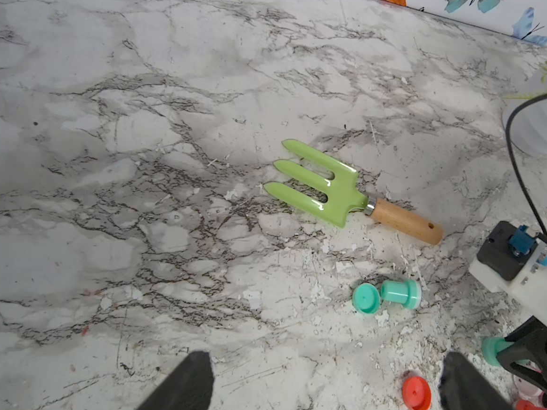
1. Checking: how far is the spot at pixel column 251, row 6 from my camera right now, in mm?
That's 391 millimetres.
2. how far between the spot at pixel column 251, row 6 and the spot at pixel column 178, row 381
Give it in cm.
~41 centimetres
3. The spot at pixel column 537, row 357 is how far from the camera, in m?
Approximately 0.21 metres.
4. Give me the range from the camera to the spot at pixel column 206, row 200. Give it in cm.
Looks like 30 centimetres.
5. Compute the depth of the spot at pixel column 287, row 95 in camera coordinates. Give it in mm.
I'd say 360 millimetres.
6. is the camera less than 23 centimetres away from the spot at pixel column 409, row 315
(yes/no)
no
